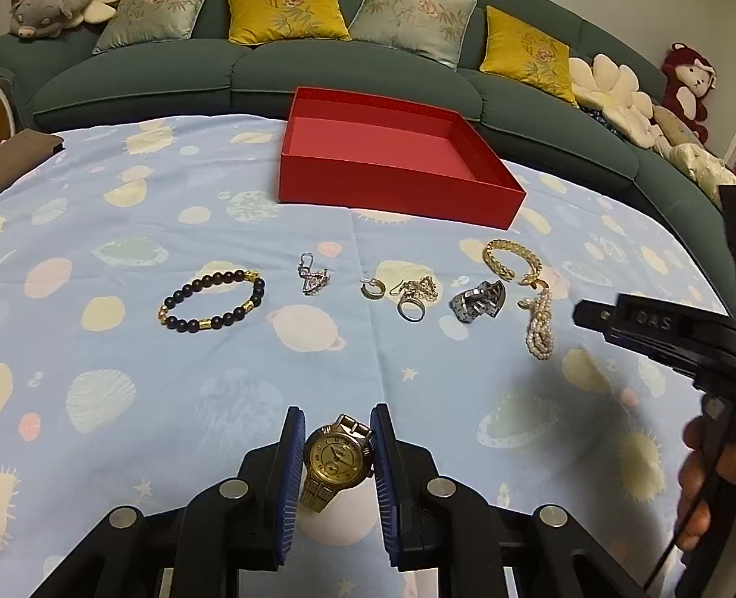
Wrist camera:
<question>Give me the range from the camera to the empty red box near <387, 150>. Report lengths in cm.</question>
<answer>44.8</answer>
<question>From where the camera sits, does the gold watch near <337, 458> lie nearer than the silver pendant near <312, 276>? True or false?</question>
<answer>True.</answer>
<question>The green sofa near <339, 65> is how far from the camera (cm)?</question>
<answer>87.3</answer>
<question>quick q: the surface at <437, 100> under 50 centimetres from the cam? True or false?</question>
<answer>False.</answer>
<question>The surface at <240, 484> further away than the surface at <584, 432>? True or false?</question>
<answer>False.</answer>
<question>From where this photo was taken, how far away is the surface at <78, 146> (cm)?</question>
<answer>35.6</answer>
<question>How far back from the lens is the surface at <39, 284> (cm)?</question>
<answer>20.9</answer>
